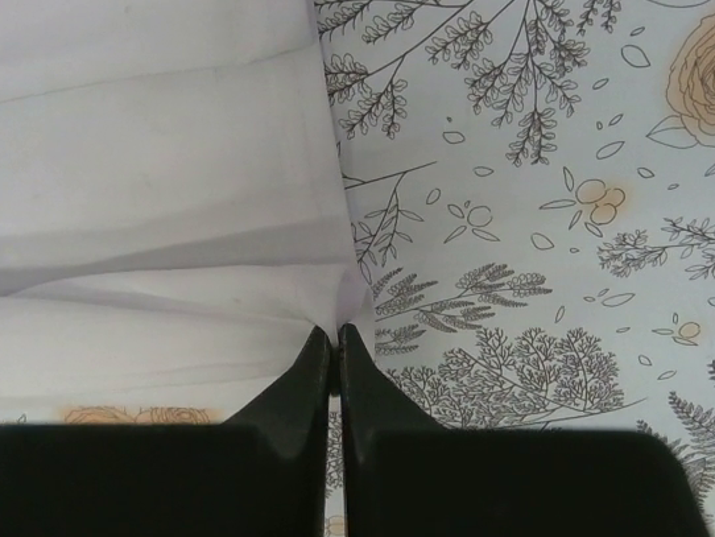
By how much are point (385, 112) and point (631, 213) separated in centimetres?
8.9

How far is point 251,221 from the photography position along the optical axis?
0.182m

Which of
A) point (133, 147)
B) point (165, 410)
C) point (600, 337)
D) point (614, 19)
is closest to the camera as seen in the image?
point (614, 19)

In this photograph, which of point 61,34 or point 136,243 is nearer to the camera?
point 61,34

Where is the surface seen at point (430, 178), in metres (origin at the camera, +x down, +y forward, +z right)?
(-0.030, 0.173, 0.024)

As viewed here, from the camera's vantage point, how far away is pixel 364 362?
0.367 feet

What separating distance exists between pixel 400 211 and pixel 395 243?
1.2cm

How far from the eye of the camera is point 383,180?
0.568 feet

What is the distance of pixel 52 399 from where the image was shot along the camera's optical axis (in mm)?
221

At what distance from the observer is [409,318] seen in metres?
0.198

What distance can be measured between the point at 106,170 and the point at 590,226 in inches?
6.57

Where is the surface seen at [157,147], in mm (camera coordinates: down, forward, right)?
(-41, 170, -67)

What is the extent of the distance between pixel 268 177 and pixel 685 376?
17.8cm

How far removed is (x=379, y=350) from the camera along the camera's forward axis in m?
0.205

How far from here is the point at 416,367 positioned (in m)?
0.209

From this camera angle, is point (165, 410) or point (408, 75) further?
point (165, 410)

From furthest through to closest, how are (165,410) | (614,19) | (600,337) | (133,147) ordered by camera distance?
(165,410) → (600,337) → (133,147) → (614,19)

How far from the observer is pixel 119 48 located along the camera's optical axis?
0.512ft

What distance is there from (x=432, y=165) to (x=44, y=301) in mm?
158

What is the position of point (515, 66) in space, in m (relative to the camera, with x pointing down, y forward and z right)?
(-0.060, 0.156, 0.047)

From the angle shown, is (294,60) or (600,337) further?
(600,337)

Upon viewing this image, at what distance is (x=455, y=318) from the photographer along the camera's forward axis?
198mm

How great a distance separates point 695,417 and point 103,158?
0.821ft
